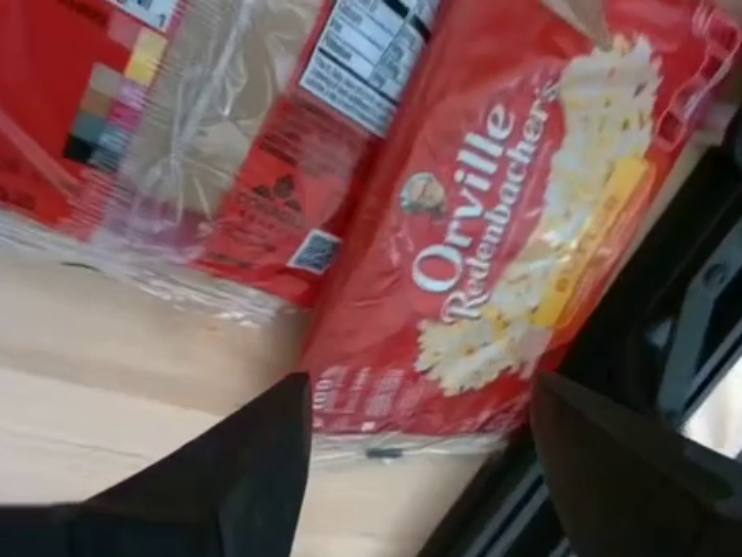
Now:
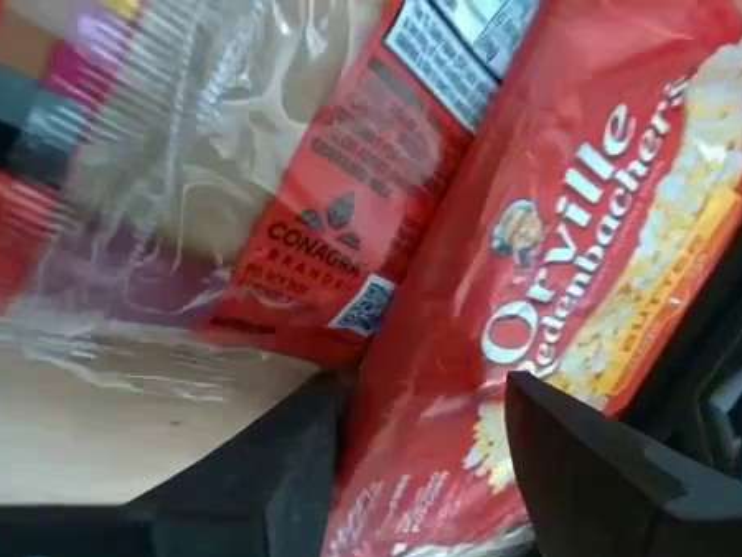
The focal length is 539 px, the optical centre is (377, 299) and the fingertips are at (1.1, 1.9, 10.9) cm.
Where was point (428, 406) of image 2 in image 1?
[378, 317]
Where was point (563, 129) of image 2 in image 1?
[449, 124]
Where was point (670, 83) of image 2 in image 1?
[539, 86]
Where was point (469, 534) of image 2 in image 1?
[433, 428]
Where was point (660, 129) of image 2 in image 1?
[540, 118]
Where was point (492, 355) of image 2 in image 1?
[423, 285]
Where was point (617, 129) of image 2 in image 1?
[498, 121]
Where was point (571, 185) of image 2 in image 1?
[465, 161]
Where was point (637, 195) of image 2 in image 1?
[532, 166]
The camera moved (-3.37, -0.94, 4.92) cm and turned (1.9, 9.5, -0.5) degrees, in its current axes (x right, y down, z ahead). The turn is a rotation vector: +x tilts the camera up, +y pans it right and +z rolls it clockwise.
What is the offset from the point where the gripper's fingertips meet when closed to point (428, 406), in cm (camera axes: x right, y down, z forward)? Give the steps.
Match in image 1: (378, 317)
Lens distortion: small
With the camera's turn undone = (378, 317) rotated by (-1.9, -9.5, 0.5) degrees = (288, 335)
Disparity in x = 288 - 428 = -140 px
Pixels from centre = 288 - 377 = -89 px
Depth = (focal length * move right - pixels from centre * move ahead) / disparity = (539 * (-3.37) - (-89) * 4.92) / (-140) = (-1816.43 - (-437.88)) / (-140) = -1378.55 / (-140) = 9.8 cm
Right of the camera = (x - centre x) * depth / focal length = (428 - 377) * 9.8 / 539 = 0.9 cm
Down from the camera = (y - centre y) * depth / focal length = (406 - 299) * 9.8 / 539 = 1.9 cm
Offset = (right, down, depth) - fingertips = (0.9, 1.9, 9.8) - (1.1, 1.9, 10.9) = (-0.2, 0.0, -1.1) cm
Is that point where the fingertips would close? yes
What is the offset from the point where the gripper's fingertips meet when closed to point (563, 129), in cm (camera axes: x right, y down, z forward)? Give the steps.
Match in image 1: (449, 124)
Lens distortion: small
With the camera's turn undone = (449, 124) rotated by (-1.9, -9.5, 0.5) degrees = (360, 145)
Disparity in x = 360 - 563 = -203 px
Pixels from centre = 360 - 377 = -17 px
Depth = (focal length * move right - pixels from centre * move ahead) / disparity = (539 * (-3.37) - (-17) * 4.92) / (-203) = (-1816.43 - (-83.64)) / (-203) = -1732.79 / (-203) = 8.5 cm
Right of the camera = (x - centre x) * depth / focal length = (563 - 377) * 8.5 / 539 = 2.9 cm
Down from the camera = (y - centre y) * depth / focal length = (129 - 299) * 8.5 / 539 = -2.7 cm
Offset = (right, down, depth) - fingertips = (2.9, -2.7, 8.5) - (1.1, 1.9, 10.9) = (1.8, -4.6, -2.4) cm
Is that point where the fingertips would close? no
